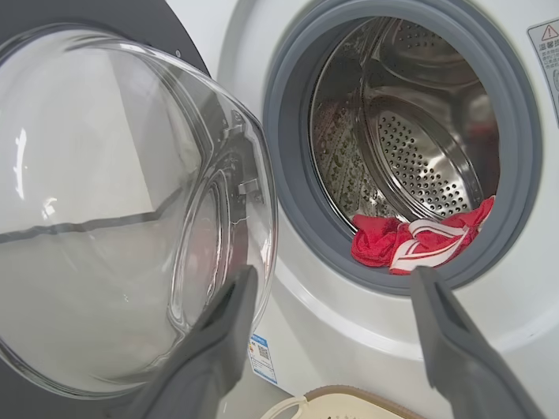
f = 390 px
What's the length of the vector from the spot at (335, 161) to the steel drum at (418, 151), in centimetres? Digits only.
17.1
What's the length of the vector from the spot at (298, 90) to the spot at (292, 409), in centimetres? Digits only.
43.5
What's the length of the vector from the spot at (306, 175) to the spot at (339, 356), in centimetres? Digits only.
27.1
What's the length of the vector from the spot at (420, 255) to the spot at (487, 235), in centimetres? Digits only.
10.7
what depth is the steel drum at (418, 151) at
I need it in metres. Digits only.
0.780
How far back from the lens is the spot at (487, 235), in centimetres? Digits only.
35.2
